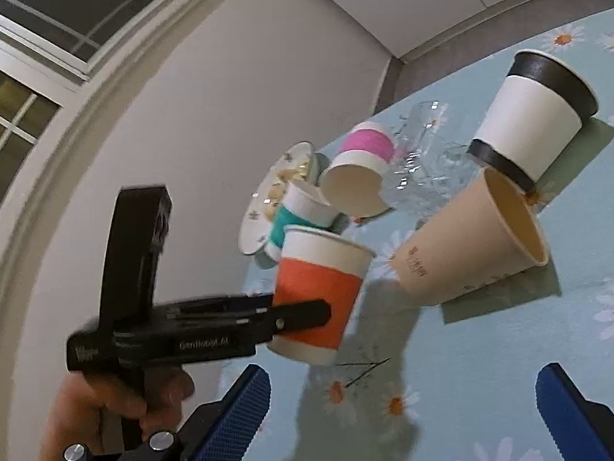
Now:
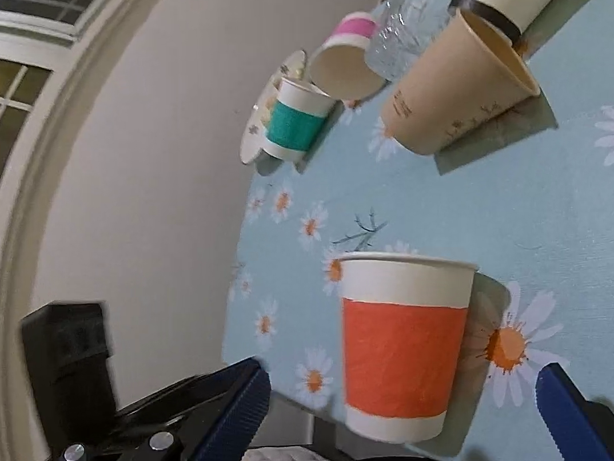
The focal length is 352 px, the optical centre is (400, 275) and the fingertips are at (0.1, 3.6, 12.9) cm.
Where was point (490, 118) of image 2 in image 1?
[498, 280]
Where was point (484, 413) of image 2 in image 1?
out of view
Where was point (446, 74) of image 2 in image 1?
[463, 243]
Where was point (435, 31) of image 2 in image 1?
[455, 188]
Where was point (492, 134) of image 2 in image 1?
[498, 292]
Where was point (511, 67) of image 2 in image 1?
[523, 238]
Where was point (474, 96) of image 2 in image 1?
[486, 267]
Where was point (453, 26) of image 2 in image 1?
[473, 187]
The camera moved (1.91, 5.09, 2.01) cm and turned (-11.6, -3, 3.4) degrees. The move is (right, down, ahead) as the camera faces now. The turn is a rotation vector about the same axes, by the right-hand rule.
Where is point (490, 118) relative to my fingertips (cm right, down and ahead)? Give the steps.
Match in image 1: (498, 280)
Lens distortion: too large to triangulate
Depth by eye ≈ 19.8 cm
Right of the camera ≈ 5.6 cm
Down from the camera ≈ -9.7 cm
Offset = (right, down, depth) - fingertips = (5.6, -9.7, 19.8) - (0.1, 3.6, 12.9) = (5.5, -13.3, 6.9) cm
Between the fingers? no
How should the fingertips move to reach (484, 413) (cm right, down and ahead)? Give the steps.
Match in image 1: out of view, so can't triangulate
Depth by eye ≈ 17.6 cm
Right of the camera ≈ 4.5 cm
Down from the camera ≈ 7.5 cm
Offset = (right, down, depth) - fingertips = (4.5, 7.5, 17.6) - (0.1, 3.6, 12.9) = (4.4, 3.9, 4.7) cm
Between the fingers? no
